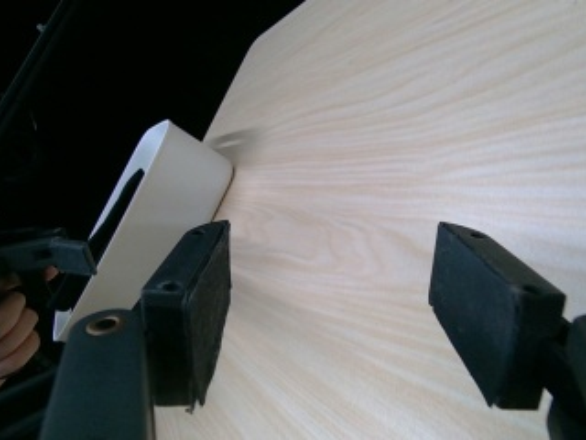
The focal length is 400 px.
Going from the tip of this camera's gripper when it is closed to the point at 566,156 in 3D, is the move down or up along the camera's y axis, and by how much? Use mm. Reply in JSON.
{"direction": "up", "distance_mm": 33}

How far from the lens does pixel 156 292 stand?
0.070 meters

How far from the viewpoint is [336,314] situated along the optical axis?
0.239 m

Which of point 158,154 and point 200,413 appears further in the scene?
point 158,154

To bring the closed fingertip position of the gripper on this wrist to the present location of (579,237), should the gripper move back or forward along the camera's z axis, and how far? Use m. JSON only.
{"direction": "forward", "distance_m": 0.037}

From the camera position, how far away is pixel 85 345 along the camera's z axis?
0.062 meters

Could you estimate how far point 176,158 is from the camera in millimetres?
441

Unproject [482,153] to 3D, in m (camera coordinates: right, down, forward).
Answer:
(0.098, -0.034, 0.204)

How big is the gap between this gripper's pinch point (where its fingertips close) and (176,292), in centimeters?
5.1

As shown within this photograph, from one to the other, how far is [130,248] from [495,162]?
0.360 meters

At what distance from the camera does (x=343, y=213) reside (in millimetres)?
277

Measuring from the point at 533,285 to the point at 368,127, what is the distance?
253mm

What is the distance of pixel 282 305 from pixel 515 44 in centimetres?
21.5

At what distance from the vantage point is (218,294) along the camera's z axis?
9.2 cm

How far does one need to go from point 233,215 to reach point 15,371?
0.236 m

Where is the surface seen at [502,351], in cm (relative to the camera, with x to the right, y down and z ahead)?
(3.2, 2.0, 6.1)

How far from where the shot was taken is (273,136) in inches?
17.56

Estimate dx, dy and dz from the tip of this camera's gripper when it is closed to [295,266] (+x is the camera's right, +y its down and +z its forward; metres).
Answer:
(-0.007, 0.028, 0.184)

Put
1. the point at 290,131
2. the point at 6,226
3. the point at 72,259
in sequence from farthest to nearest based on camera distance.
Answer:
the point at 6,226, the point at 290,131, the point at 72,259

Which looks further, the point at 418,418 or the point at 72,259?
the point at 72,259

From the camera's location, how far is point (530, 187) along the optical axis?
175 mm

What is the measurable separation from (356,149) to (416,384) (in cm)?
17.7

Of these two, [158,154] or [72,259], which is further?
[158,154]

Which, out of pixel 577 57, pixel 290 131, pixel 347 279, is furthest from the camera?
pixel 290 131

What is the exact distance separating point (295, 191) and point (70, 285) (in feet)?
0.815

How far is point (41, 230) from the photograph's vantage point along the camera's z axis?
30.8 cm

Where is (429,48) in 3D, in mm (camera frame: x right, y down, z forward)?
(97, -122, 281)
